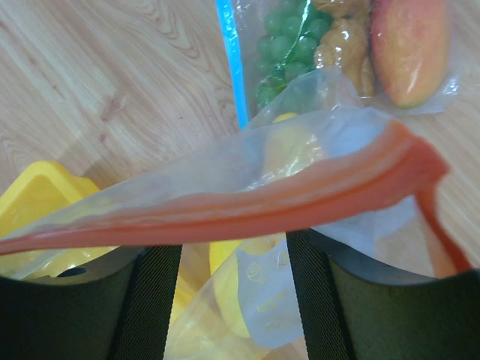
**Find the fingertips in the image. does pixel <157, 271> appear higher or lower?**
Pixel <157, 271> is lower in the image.

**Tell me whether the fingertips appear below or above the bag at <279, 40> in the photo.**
In the photo, the fingertips are below the bag at <279, 40>.

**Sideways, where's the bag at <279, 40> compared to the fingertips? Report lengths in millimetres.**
Best guess: 35 millimetres right.

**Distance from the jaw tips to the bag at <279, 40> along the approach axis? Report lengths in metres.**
Approx. 0.153 metres.

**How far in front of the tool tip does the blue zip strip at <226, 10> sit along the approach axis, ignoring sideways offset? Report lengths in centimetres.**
The blue zip strip at <226, 10> is 18.3 centimetres ahead.

